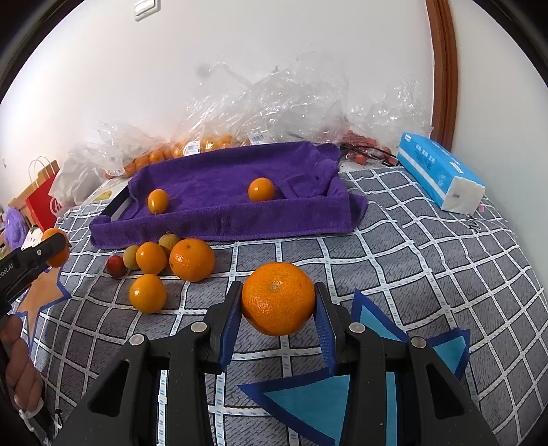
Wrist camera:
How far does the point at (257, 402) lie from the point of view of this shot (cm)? It's roughly 9.4 cm from the lens.
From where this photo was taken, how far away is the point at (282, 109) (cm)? The camera is 34.8 cm from the point at (282, 109).
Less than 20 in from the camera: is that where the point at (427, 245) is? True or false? true
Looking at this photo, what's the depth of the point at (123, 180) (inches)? Approximately 16.2 in.
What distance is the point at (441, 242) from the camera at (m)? It's roughly 0.171 m from the lens.
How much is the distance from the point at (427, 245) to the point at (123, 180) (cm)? Somewhere around 60.3 cm.
